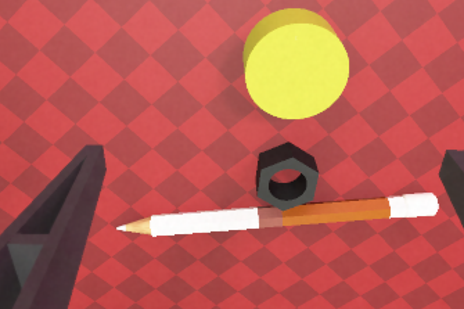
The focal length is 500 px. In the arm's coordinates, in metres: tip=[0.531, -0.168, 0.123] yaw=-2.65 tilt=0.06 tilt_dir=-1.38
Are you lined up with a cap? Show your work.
Cap: pixel (294, 64)
Going straight down, the gripper lands at: (257, 73)
Offset right in the image ≈ 0.010 m
Offset up in the image ≈ 0.002 m
Image right, in the arm's axes = (cos(yaw), sin(yaw)) = (cos(-2.65), sin(-2.65)) = (-0.882, -0.472)
Image up, in the arm's axes = (-sin(yaw), cos(yaw)) = (0.472, -0.882)
Move = offset right · image right + offset up · image up = 0.010 · (-0.882, -0.472) + 0.002 · (0.472, -0.882) = (-0.008, -0.006) m
New position = tip + move = (0.531, -0.168) + (-0.008, -0.006) = (0.523, -0.174) m
Distance to move = √((-0.008)² + (-0.006)²) = 0.010 m
Lined up (within 0.02 m)? 0.010 < 0.02, so yes
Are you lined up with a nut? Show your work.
Nut: pixel (292, 189)
Going straight down, the gripper lands at: (257, 73)
Offset right in the image ≈ 0.015 m
Offset up in the image ≈ -0.048 m
Image right, in the arm's axes = (cos(yaw), sin(yaw)) = (cos(-2.65), sin(-2.65)) = (-0.882, -0.472)
Image up, in the arm's axes = (-sin(yaw), cos(yaw)) = (0.472, -0.882)
Move = offset right · image right + offset up · image up = 0.015 · (-0.882, -0.472) + (-0.048) · (0.472, -0.882) = (-0.036, 0.035) m
New position = tip + move = (0.531, -0.168) + (-0.036, 0.035) = (0.495, -0.133) m
Distance to move = √((-0.036)² + 0.035²) = 0.050 m
Lined up (within 0.02 m)? 0.050 ≥ 0.02, so no
